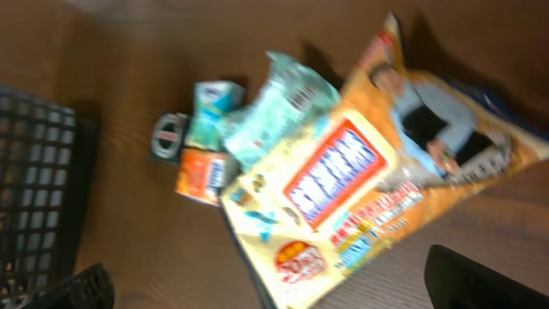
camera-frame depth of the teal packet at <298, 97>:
9.7 inches
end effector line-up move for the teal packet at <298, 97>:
right 1.2 inches; up 0.8 inches
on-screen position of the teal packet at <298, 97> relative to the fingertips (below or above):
above
